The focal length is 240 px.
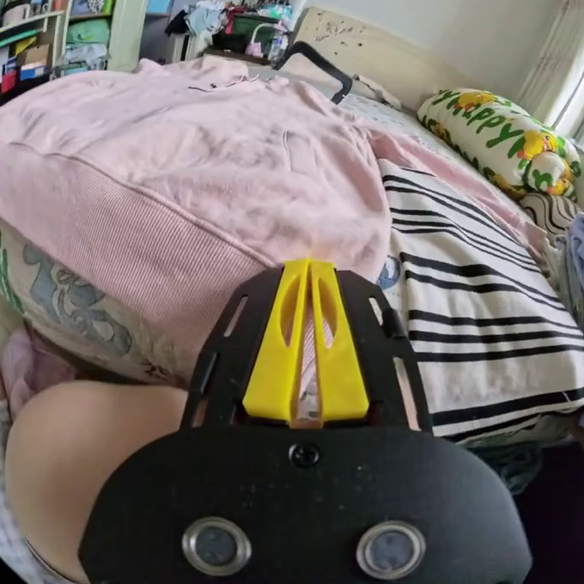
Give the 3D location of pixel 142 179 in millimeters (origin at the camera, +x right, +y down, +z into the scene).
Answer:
(-118, -83, 155)

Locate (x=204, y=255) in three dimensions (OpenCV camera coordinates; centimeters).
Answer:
(-6.0, -2.4, 15.9)

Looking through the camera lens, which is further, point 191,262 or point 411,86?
point 411,86

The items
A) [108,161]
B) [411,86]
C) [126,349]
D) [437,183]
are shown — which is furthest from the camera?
[411,86]

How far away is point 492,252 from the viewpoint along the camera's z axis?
10.44 inches

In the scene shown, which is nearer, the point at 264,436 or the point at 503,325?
the point at 264,436

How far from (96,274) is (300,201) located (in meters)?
0.18

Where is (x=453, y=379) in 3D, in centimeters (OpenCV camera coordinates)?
(14.3, 8.2, 18.2)

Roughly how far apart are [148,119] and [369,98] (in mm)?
1855

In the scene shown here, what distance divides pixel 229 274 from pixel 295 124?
29.6cm

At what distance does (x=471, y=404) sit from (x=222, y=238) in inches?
10.30

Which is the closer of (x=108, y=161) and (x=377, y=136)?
(x=108, y=161)

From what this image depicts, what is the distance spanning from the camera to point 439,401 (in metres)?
0.18

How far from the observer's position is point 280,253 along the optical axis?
168mm

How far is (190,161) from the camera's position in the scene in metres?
0.19

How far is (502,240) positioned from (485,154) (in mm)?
1099

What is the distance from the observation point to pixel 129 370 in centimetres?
25.4

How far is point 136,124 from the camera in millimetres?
183

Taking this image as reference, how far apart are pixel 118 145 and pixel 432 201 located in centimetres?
37.7

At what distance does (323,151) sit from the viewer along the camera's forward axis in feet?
0.96

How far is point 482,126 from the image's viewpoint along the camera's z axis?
34.24 inches

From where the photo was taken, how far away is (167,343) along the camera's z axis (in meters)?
0.19

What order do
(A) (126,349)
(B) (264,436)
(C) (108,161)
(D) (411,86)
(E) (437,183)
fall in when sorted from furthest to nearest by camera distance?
(D) (411,86) > (E) (437,183) > (A) (126,349) > (C) (108,161) > (B) (264,436)
